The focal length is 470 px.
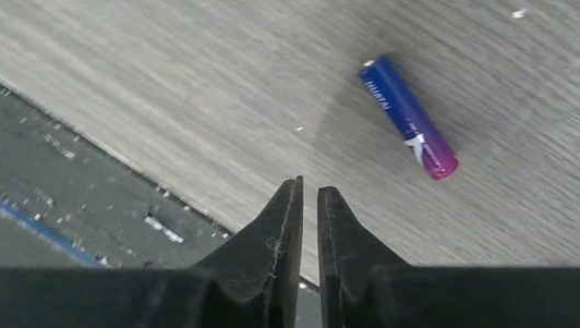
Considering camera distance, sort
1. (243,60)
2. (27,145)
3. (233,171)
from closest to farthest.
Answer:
1. (243,60)
2. (233,171)
3. (27,145)

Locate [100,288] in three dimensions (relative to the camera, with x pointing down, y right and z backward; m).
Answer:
(0.009, -0.013, -0.035)

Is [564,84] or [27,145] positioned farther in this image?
[27,145]

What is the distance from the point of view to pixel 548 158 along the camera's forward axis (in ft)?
0.471

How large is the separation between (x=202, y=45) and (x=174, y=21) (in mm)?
12

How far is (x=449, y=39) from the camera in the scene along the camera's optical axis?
13.6 centimetres

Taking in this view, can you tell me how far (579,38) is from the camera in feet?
0.410

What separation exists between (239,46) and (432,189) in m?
0.082

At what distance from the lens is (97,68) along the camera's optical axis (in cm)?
17.9

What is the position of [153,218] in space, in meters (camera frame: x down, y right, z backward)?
(0.023, -0.058, -0.207)

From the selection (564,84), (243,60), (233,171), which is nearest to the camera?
(564,84)

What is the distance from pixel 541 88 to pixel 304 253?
0.106m

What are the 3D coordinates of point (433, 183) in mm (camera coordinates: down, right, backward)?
(7, 49, -159)

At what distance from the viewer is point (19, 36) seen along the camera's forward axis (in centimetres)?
18.3

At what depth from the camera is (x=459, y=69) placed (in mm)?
139

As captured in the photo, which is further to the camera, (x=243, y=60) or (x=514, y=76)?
(x=243, y=60)

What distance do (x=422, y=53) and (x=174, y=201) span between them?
0.381 feet

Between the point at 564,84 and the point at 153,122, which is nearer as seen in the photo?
the point at 564,84

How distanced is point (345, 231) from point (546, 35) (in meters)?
0.083

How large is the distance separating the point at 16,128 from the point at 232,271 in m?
0.167

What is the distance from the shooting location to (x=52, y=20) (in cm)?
17.4

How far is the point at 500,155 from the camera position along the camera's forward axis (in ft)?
0.484

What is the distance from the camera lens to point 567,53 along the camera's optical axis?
0.128 m
